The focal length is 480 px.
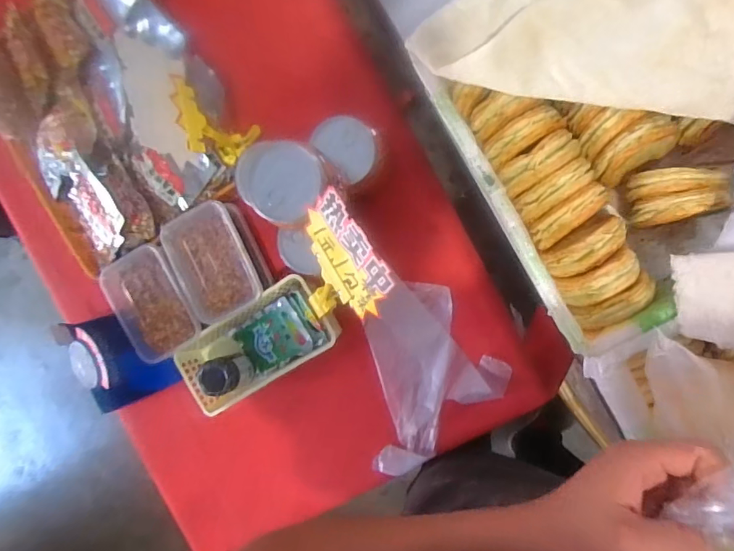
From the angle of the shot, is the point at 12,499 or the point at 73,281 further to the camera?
the point at 12,499

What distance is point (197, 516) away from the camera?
864 mm

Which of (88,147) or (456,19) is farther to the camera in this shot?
(88,147)

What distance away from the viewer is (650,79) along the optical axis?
0.48 meters

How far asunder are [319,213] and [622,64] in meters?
0.36

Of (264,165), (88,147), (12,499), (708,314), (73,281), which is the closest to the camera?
(708,314)

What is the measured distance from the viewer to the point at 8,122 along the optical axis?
86.2cm

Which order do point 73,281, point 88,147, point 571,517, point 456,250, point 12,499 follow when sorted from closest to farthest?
1. point 571,517
2. point 456,250
3. point 88,147
4. point 73,281
5. point 12,499

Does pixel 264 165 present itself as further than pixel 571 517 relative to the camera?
Yes

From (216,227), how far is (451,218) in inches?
14.47

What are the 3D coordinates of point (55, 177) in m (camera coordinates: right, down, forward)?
(-0.517, -0.161, 0.862)

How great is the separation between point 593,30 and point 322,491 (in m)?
0.81

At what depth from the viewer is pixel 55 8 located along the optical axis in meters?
0.83

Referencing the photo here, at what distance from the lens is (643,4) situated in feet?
1.58

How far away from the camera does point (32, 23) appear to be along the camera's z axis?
2.801ft

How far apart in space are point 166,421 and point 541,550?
0.75 meters

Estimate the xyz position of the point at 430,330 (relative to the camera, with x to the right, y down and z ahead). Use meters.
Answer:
(0.106, 0.092, 0.774)

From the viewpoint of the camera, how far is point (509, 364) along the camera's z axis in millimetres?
744

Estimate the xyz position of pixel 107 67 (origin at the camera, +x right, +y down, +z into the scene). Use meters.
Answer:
(-0.408, -0.327, 0.818)

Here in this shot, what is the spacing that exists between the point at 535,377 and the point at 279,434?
0.46 meters

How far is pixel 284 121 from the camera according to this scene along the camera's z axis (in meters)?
0.80

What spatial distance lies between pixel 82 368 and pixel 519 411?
2.299 ft

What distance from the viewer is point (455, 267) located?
28.88 inches
